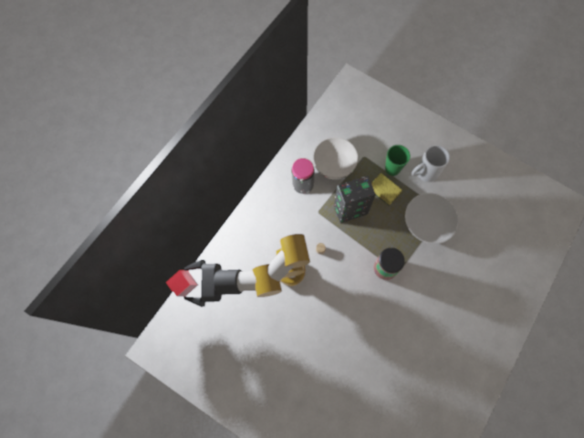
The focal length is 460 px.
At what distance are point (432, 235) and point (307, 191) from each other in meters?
0.413

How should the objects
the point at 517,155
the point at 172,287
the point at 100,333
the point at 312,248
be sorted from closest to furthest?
the point at 172,287 < the point at 312,248 < the point at 100,333 < the point at 517,155

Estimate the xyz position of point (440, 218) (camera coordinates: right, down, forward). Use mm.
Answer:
(467, -2, 1414)

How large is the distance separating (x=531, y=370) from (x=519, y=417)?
0.752ft

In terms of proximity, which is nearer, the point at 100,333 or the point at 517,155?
the point at 100,333

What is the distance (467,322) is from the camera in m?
1.316

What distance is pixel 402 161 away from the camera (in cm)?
144.1

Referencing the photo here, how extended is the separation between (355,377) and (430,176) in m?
0.649

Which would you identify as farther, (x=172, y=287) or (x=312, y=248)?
(x=312, y=248)

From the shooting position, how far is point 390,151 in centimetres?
140.7

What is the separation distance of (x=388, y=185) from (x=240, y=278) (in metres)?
0.562

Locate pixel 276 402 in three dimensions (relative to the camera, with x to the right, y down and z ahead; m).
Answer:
(-0.040, 0.504, 1.265)

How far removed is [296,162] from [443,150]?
45.8 cm

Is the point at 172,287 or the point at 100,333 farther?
the point at 100,333

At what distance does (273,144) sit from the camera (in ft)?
6.421

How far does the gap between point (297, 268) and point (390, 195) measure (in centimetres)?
40.4

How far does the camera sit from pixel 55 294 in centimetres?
117.5

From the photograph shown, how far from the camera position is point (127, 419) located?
7.027 ft

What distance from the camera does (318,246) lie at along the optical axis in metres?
1.368

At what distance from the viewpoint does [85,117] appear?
264.9 cm

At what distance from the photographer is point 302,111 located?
2053 mm

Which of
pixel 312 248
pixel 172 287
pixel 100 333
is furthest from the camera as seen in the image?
pixel 100 333

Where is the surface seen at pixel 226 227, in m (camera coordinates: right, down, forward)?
(-0.199, 0.026, 1.431)
